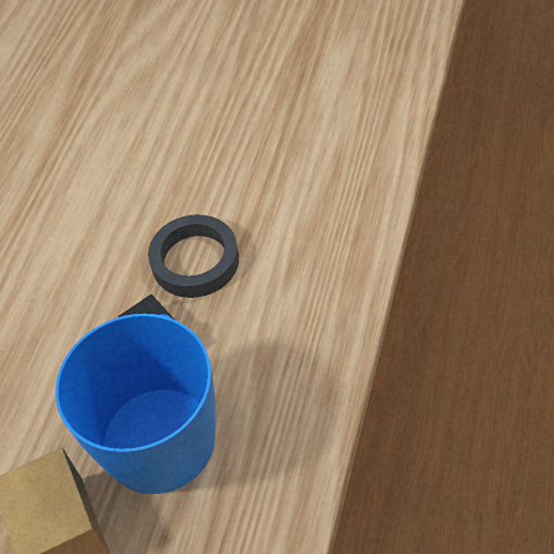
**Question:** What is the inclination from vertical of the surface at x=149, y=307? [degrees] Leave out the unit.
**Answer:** 90

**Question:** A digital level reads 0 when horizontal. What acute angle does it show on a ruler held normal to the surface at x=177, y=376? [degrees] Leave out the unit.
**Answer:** 8

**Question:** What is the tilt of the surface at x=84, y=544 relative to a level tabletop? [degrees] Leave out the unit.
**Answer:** 90

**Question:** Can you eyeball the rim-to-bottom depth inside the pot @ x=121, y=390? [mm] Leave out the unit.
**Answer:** 128

